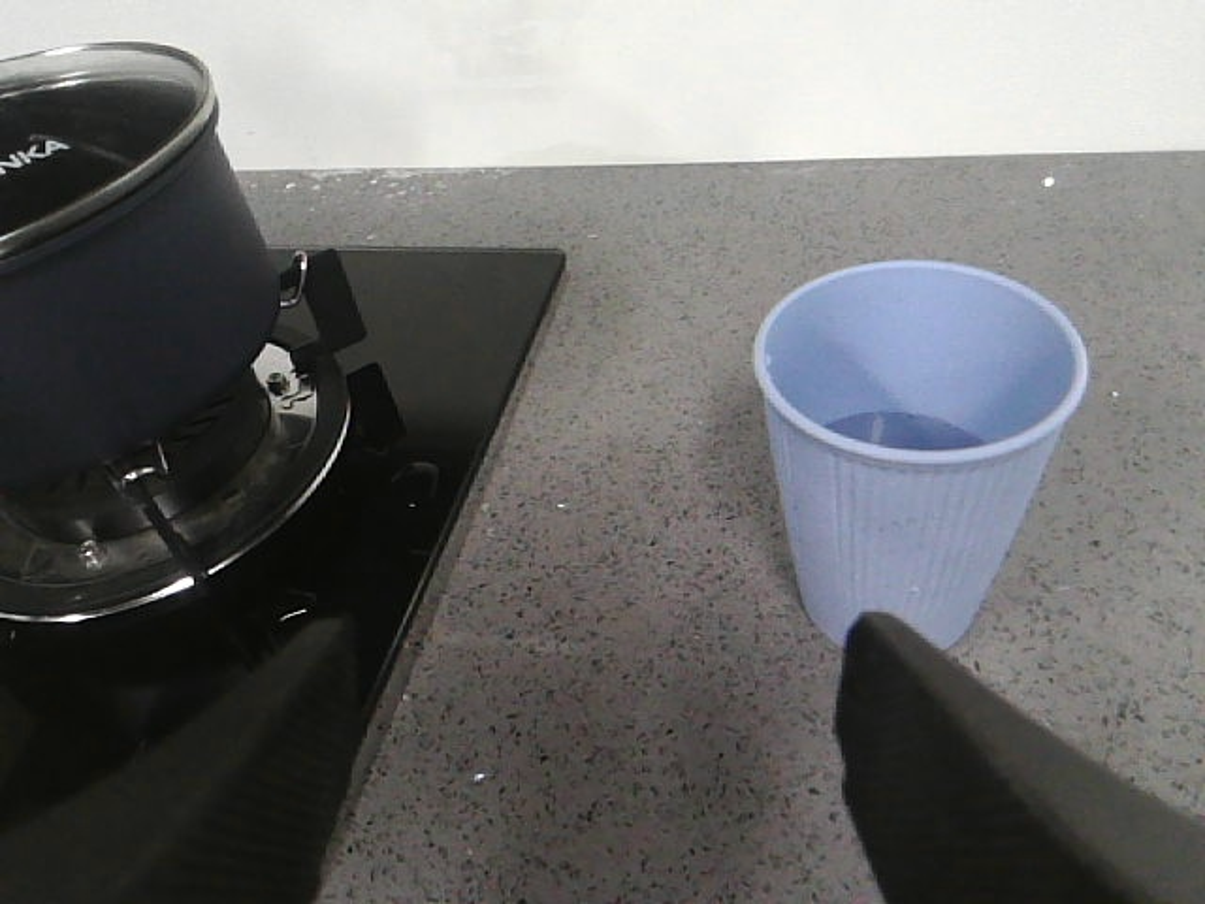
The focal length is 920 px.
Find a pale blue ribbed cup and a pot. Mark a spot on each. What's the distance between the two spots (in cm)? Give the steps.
Pale blue ribbed cup: pixel (923, 381), depth ≈ 29.0 cm
Pot: pixel (140, 292), depth ≈ 29.6 cm
Offset in the image plane ≈ 24.8 cm
Depth offset = 29.6 − 29.0 = 0.6 cm
Distance = √(offset in the image plane² + depth offset²) = √(24.8² + 0.6²) = 24.8 cm
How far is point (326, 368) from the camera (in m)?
0.423
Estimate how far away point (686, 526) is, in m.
0.349
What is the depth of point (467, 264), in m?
0.481
